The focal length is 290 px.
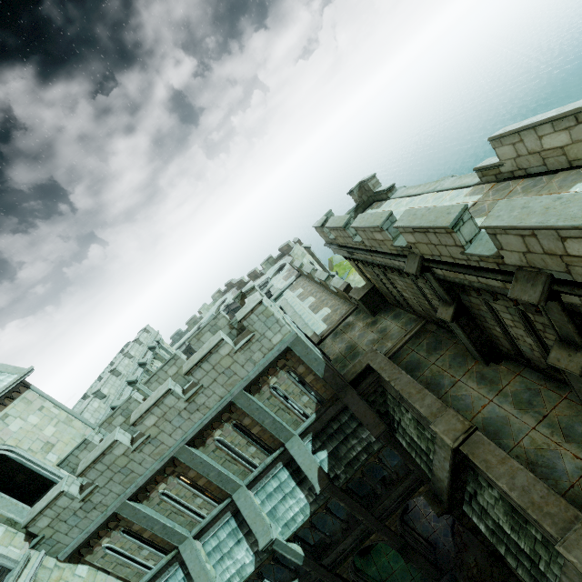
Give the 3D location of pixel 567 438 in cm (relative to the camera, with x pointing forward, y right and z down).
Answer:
(721, 686, 366)

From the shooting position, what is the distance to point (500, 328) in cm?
855

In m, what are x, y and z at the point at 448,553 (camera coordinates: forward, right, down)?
(15.05, 8.16, 13.57)

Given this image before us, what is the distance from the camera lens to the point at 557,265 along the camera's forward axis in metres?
4.89

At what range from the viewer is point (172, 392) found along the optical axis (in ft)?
36.8

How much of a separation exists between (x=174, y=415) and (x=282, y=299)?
1802 cm

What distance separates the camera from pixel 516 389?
8.80m

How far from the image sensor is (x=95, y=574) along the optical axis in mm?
12242

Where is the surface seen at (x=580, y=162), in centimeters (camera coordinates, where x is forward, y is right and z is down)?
(675, 672, -298)

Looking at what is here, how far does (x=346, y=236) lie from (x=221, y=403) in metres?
8.75

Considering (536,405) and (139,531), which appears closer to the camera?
(536,405)

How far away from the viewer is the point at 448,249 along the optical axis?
7.14 m

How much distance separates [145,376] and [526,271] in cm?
2802

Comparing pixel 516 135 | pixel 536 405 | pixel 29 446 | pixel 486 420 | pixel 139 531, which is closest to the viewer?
pixel 516 135

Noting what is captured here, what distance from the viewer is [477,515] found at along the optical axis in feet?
27.6

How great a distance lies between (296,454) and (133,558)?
8529mm

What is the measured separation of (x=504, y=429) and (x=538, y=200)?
22.1ft

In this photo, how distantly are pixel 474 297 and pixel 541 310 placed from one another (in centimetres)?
250

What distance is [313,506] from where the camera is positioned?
1240cm

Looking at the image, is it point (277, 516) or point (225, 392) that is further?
point (277, 516)

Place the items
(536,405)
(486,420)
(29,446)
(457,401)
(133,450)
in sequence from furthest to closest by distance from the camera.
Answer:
(29,446), (133,450), (457,401), (486,420), (536,405)

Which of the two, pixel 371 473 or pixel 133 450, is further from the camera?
pixel 371 473

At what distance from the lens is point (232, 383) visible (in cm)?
1169
